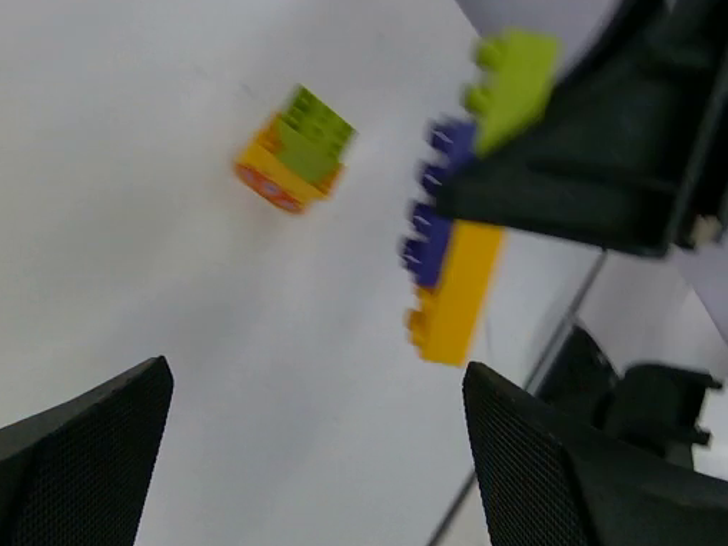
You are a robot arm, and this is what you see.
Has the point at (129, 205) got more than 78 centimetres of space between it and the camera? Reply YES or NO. NO
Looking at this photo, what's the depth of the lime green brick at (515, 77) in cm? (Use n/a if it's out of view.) Approx. 19.4 centimetres
